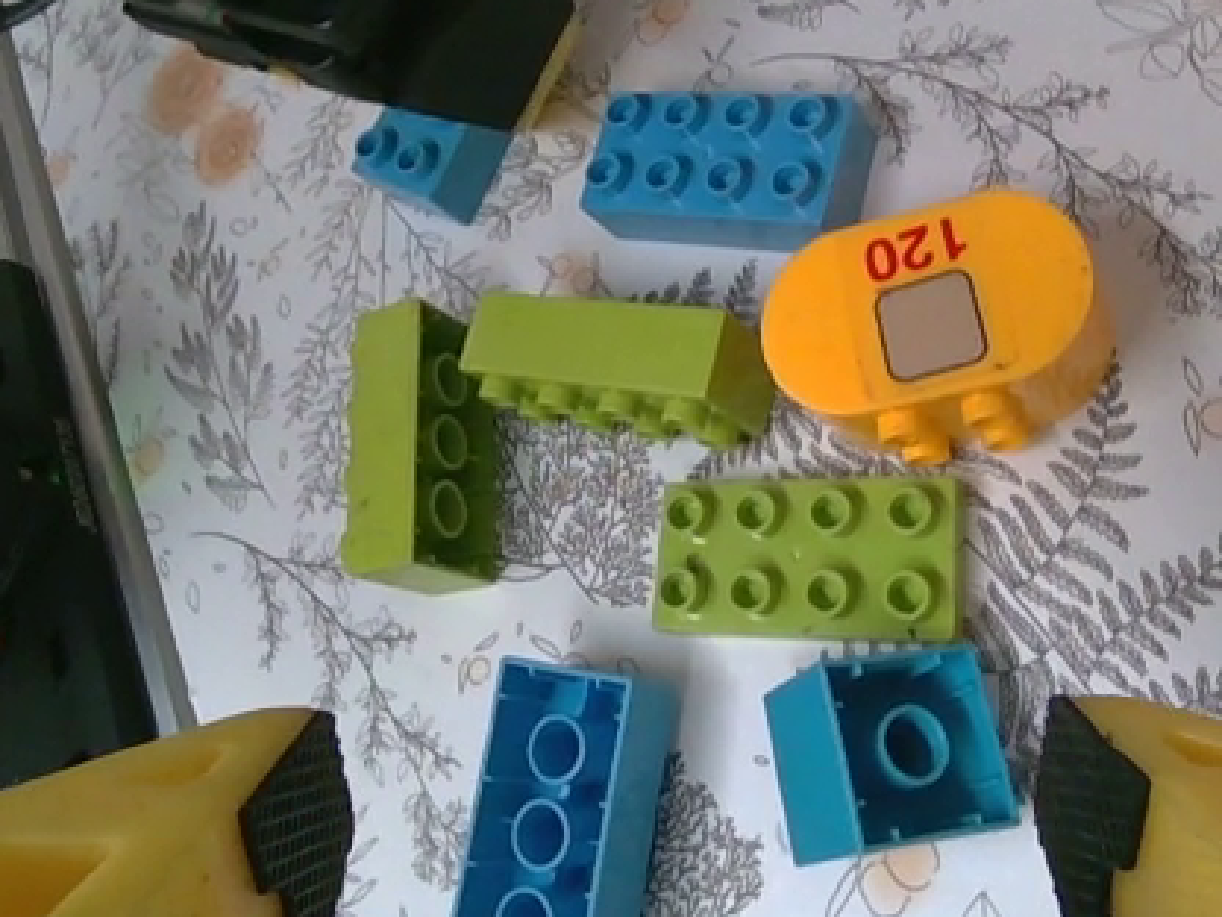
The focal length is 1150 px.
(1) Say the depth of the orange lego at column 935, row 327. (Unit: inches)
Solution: It's roughly 8.3 inches from the lens.
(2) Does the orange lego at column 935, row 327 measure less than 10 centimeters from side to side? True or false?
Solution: true
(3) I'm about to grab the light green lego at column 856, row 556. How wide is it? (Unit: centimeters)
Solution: Something like 3.1 centimeters.
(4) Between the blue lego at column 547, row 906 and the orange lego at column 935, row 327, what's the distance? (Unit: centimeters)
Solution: About 13.1 centimeters.
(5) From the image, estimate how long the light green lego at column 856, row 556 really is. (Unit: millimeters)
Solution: Around 63 millimeters, longest side.
